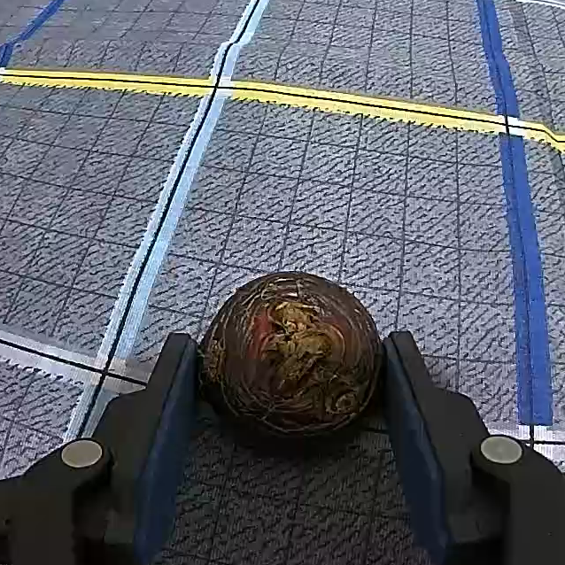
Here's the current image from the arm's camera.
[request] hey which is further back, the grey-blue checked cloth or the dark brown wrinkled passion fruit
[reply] the grey-blue checked cloth
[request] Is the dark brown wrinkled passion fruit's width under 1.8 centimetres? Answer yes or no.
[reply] no
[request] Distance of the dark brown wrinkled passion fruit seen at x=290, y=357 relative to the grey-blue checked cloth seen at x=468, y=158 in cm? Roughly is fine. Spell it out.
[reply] ten centimetres
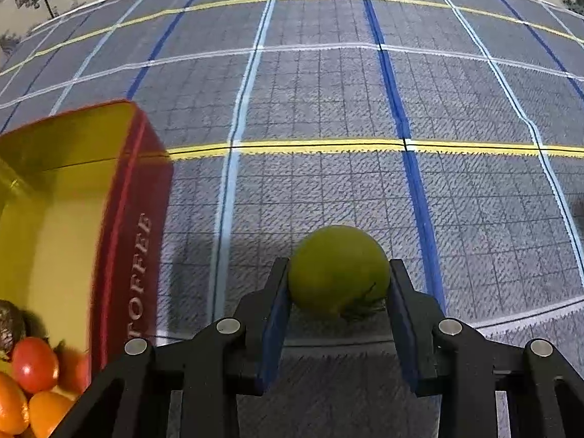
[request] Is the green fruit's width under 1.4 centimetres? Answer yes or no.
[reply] no
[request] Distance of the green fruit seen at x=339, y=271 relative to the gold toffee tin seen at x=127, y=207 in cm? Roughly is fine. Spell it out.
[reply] nine centimetres
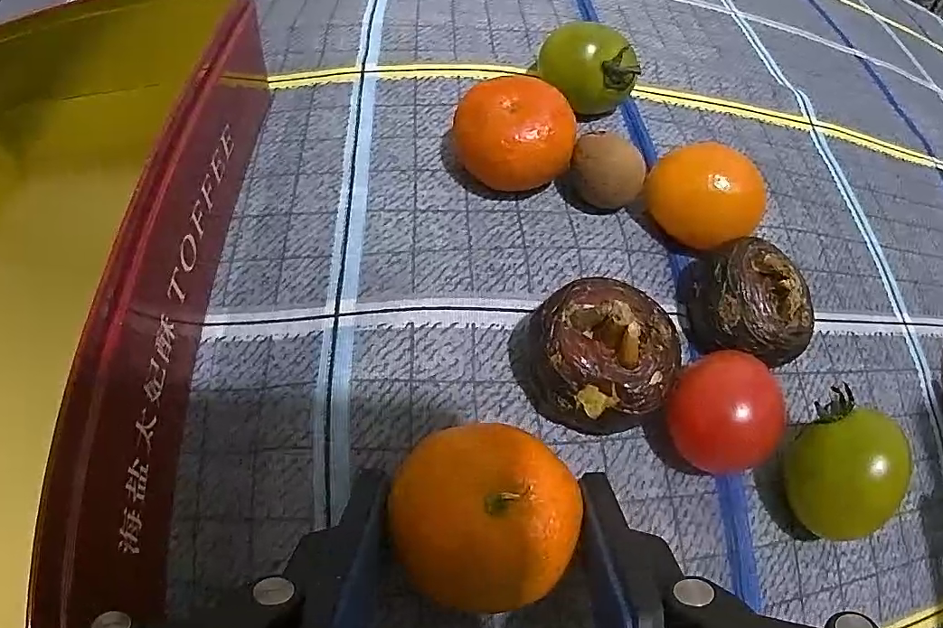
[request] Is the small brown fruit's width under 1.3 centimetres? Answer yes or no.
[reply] no
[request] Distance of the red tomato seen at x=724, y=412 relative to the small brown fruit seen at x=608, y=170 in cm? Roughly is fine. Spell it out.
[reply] eight centimetres
